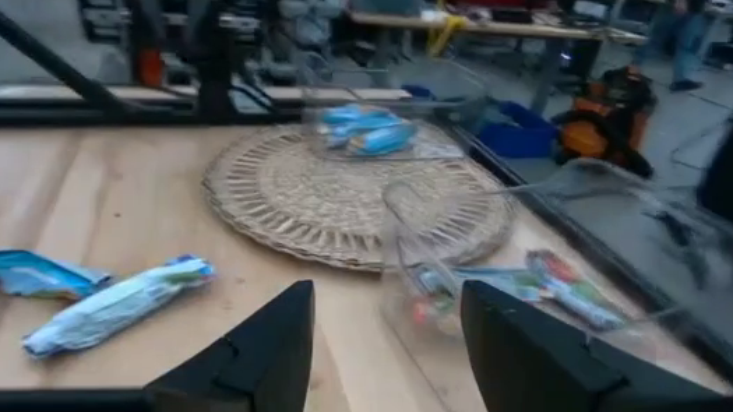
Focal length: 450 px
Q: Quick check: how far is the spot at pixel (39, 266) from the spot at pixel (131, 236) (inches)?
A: The estimated distance from the spot at pixel (131, 236) to the spot at pixel (39, 266) is 3.7 in.
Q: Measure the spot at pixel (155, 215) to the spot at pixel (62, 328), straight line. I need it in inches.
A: The real-world distance between the spot at pixel (155, 215) and the spot at pixel (62, 328) is approximately 7.1 in.
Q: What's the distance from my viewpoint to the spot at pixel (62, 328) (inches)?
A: The z-distance from the camera to the spot at pixel (62, 328) is 11.9 in.
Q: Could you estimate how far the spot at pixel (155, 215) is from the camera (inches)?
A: In this image, the depth of the spot at pixel (155, 215) is roughly 18.3 in.
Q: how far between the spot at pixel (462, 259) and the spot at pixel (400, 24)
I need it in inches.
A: The segment joining the spot at pixel (462, 259) and the spot at pixel (400, 24) has a length of 83.9 in.
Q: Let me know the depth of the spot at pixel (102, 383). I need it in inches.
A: The depth of the spot at pixel (102, 383) is 11.5 in.
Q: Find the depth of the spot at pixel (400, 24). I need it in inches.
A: The estimated depth of the spot at pixel (400, 24) from the camera is 92.1 in.
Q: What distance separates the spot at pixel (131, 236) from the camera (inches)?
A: The spot at pixel (131, 236) sits 16.9 in from the camera.
